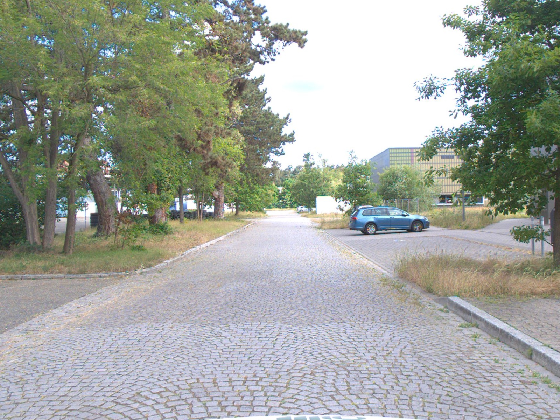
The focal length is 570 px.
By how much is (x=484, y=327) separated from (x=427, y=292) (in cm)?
307

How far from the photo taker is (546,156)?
31.6ft

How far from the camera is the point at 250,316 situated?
25.8 feet

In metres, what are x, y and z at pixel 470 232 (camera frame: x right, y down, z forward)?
(9.10, 1.04, 26.89)

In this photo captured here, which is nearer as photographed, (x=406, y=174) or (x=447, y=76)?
(x=447, y=76)

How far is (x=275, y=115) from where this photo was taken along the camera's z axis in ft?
176

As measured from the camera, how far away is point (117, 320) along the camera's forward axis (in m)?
7.95

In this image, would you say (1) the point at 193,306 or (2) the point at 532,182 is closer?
(1) the point at 193,306

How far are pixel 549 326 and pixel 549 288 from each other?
2.45m

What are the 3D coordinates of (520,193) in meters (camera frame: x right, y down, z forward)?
(5.01, -0.33, 11.64)

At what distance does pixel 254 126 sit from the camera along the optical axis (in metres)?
46.0

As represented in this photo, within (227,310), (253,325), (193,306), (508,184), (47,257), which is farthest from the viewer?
(47,257)

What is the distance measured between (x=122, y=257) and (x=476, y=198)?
929 centimetres

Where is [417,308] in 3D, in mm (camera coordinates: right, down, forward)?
(2042, 1394, 8362)

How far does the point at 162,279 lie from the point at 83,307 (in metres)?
3.27

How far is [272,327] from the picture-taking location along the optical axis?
7063 mm

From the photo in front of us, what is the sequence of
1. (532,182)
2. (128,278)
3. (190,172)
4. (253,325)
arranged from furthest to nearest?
(190,172), (128,278), (532,182), (253,325)

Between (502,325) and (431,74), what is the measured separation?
233 inches

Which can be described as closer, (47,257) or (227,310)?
(227,310)

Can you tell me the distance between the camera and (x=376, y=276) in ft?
41.5

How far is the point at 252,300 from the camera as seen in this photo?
9.26 metres

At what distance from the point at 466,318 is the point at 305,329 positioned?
2486mm

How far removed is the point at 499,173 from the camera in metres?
10.5
